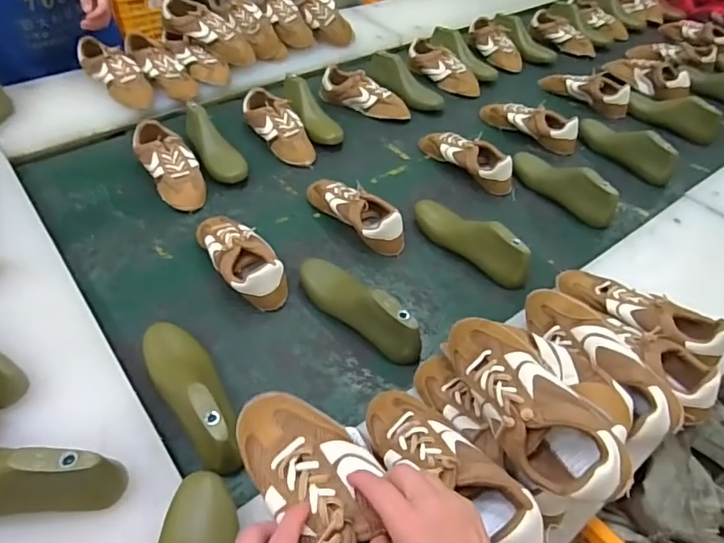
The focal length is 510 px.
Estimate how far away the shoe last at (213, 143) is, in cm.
103.0
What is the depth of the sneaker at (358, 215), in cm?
92.2
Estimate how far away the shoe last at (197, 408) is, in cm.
66.1
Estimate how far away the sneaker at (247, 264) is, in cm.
83.0
